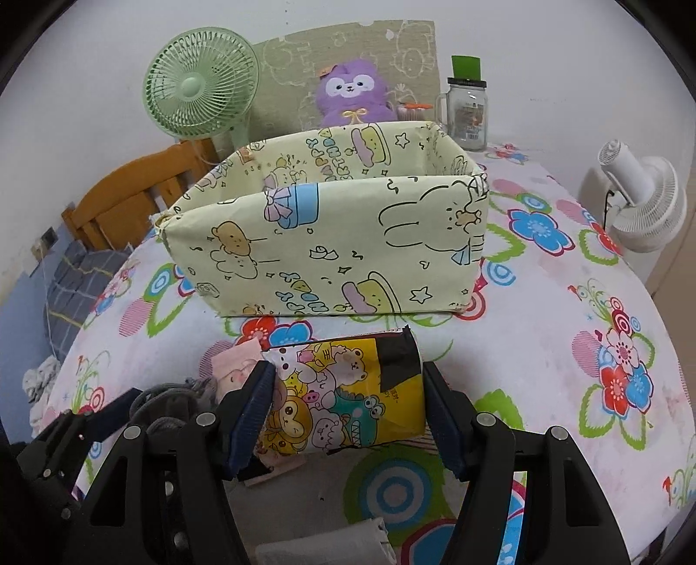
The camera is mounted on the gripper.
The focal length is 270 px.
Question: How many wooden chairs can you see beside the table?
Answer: There is one wooden chair in view.

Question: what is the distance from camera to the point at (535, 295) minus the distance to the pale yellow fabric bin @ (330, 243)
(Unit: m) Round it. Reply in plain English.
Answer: The point at (535, 295) sits 0.04 metres further back.

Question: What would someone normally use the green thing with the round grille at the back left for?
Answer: It is a fan, normally used to blow air and keep people cool.

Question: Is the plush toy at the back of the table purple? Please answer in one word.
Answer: Yes

